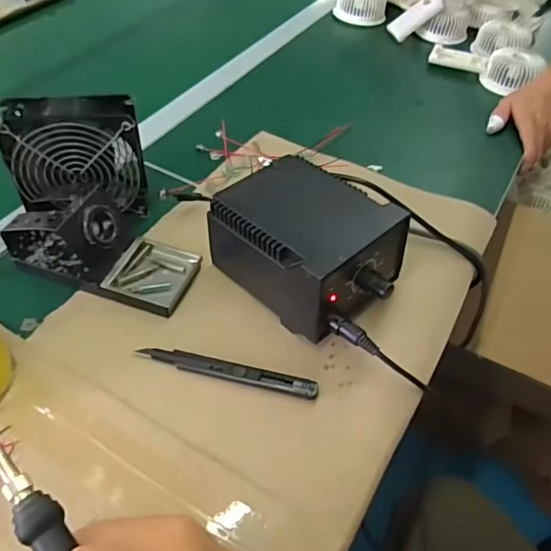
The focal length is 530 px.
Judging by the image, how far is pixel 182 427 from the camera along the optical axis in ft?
1.31

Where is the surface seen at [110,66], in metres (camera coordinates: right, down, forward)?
(-0.350, -0.442, 1.114)

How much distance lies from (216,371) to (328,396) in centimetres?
9.3

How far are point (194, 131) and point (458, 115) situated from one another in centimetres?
36.2

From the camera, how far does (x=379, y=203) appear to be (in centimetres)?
45.5

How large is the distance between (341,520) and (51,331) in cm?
28.5

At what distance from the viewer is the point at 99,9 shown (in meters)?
1.04

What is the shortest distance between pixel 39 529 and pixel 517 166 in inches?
25.00

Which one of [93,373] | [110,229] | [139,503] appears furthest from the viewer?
[110,229]

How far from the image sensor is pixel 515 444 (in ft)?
3.36

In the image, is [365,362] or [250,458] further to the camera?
[365,362]

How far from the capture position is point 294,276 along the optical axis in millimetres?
408

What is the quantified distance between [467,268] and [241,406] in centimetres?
26.6

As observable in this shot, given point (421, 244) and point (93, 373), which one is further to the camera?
point (421, 244)

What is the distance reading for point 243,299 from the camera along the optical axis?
1.570 ft

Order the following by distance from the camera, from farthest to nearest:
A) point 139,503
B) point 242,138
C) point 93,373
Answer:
point 242,138
point 93,373
point 139,503

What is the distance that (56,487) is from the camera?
14.19 inches

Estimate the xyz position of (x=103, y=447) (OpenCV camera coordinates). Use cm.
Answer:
(-12.7, 12.7, 38.7)

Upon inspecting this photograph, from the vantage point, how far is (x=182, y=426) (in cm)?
40.0

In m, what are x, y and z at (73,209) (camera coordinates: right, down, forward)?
(-0.174, -0.057, 0.454)

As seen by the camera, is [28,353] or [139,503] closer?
[139,503]

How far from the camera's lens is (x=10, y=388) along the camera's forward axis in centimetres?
41.6

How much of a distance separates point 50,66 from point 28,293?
0.69m
